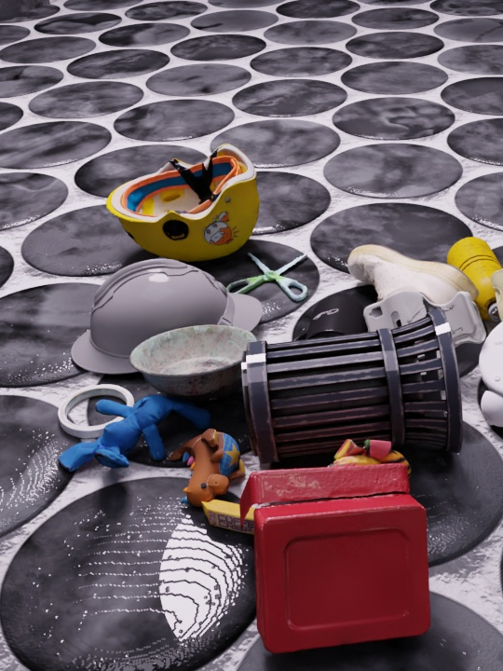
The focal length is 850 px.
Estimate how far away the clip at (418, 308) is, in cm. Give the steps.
Opposite edges: (365, 307), (477, 362)
Physical size ~ 16.0 cm
Size in pixels = sqrt((477 - 365)**2 + (362 - 307)**2) = 125 px
Distance from the camera = focal length * physical size / size in pixels = 850 * 16.0 / 125 = 108.8 cm
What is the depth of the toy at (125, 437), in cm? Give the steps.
Opposite edges: (59, 460), (208, 413)
Physical size ~ 18.2 cm
Size in pixels = sqrt((208 - 59)**2 + (460 - 413)**2) = 156 px
Distance from the camera = focal length * physical size / size in pixels = 850 * 18.2 / 156 = 99.2 cm
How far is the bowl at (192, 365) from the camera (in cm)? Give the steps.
Opposite edges: (130, 357), (244, 357)
Physical size ~ 14.1 cm
Size in pixels = 244 - 130 = 114 px
Distance from the camera = focal length * physical size / size in pixels = 850 * 14.1 / 114 = 105.1 cm
